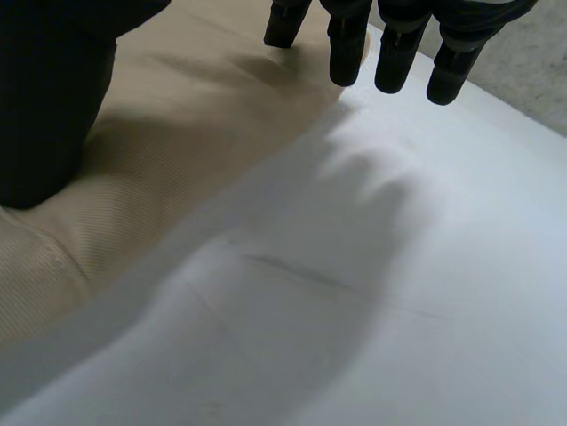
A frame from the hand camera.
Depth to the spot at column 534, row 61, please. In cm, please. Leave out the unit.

46.2

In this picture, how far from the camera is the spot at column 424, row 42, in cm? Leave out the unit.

54.5

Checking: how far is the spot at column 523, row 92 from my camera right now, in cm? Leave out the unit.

47.9

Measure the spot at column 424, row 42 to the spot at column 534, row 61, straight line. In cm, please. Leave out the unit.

15.5

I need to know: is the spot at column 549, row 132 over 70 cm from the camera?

no

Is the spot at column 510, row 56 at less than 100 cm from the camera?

yes

